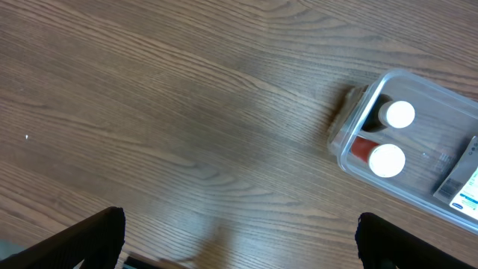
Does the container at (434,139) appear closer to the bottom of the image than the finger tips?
No.

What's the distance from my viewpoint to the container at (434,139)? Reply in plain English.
Depth: 37.3 centimetres.

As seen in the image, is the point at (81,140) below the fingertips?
No.

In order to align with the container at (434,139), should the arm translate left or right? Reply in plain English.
Right.

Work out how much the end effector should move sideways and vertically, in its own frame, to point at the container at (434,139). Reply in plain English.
Shift 30.2 centimetres right and 9.7 centimetres down.

